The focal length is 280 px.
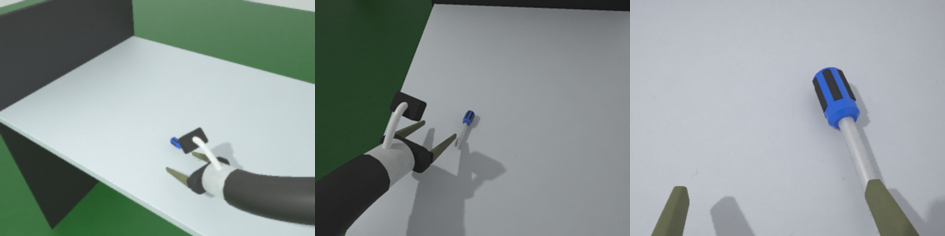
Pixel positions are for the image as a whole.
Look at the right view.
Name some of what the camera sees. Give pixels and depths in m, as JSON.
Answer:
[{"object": "screwdriver", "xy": [844, 119], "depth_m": 0.168}]

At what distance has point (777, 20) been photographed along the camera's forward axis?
0.826 ft

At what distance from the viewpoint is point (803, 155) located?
0.17m

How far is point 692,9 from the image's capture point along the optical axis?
253mm

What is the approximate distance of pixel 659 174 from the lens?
148 millimetres

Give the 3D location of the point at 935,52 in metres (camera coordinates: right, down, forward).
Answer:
(0.154, -0.067, 0.257)

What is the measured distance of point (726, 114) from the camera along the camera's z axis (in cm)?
17.9

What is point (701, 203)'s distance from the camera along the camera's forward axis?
142mm

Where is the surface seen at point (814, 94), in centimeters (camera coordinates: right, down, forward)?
(1.9, -1.7, 19.9)

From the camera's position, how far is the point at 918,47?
258 millimetres

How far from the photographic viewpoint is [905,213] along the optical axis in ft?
0.50
